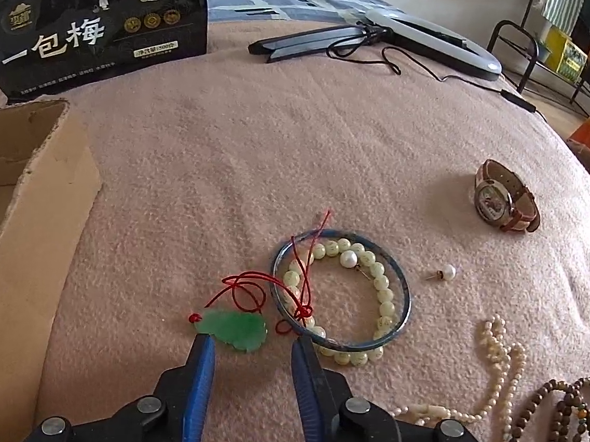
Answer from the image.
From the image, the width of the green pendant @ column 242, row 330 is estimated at 0.015 meters.
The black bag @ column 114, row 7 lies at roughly 0.214 meters from the camera.
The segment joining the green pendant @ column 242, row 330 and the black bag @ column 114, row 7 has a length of 0.314 meters.
